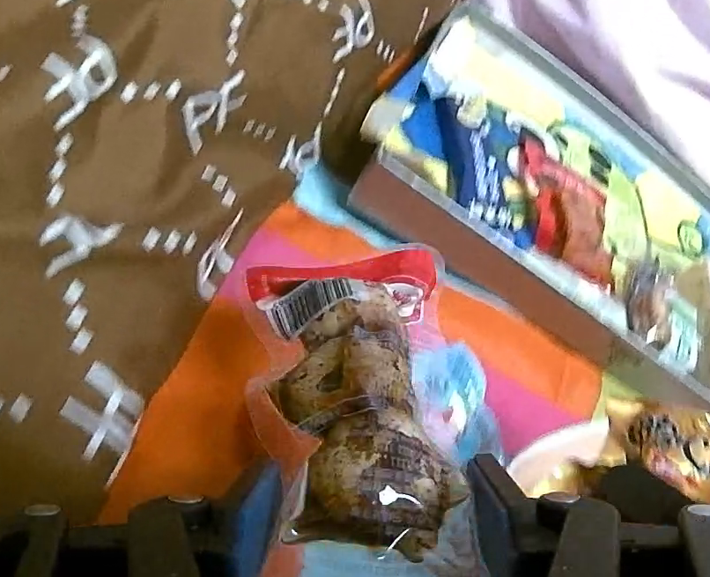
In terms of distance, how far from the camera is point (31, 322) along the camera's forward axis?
0.175m

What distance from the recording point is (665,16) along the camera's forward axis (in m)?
0.509

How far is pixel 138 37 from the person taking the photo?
9.14 inches

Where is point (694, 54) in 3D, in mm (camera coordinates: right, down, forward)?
(306, -216, 516)

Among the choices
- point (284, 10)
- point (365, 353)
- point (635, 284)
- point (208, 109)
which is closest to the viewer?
point (365, 353)

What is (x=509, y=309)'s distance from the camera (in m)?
0.339

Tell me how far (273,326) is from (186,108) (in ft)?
0.368

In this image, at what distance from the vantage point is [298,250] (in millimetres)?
291

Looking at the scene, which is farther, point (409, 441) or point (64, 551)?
point (409, 441)

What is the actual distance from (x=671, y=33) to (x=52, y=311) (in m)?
0.552

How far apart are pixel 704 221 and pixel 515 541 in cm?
51.4

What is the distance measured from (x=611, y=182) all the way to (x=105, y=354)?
412 millimetres

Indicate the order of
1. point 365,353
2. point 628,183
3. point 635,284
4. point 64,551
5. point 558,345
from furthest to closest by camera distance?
point 628,183, point 635,284, point 558,345, point 365,353, point 64,551

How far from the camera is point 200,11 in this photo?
253 millimetres

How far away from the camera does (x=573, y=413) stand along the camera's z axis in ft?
1.080

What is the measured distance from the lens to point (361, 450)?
0.456ft

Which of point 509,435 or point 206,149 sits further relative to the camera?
point 509,435

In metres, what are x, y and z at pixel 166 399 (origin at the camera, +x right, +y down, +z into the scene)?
(-0.063, 0.037, 0.212)

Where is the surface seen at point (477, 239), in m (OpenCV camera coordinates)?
(0.060, -0.024, 0.319)

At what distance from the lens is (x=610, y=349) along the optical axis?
1.097ft

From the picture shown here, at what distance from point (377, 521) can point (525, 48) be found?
1.464 ft

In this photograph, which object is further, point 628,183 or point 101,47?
point 628,183
